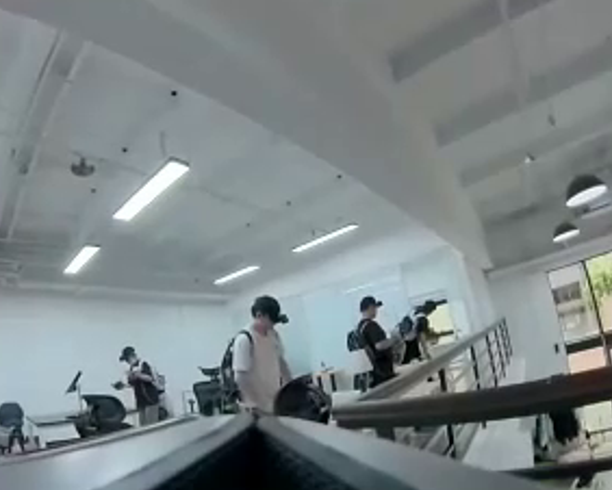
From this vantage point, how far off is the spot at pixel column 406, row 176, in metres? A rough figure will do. 2.4 metres
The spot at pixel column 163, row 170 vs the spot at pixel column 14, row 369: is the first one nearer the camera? yes
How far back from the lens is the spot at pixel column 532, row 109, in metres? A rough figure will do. 4.1 metres
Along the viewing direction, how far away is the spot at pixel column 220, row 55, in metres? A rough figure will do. 1.0 metres
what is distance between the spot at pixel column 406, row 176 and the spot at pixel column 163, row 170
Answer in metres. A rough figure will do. 2.0 metres
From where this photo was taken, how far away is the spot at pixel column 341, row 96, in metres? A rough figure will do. 1.8 metres
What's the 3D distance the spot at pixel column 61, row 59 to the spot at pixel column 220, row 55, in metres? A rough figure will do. 2.0 metres
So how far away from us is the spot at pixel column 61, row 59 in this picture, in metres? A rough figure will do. 2.0 metres
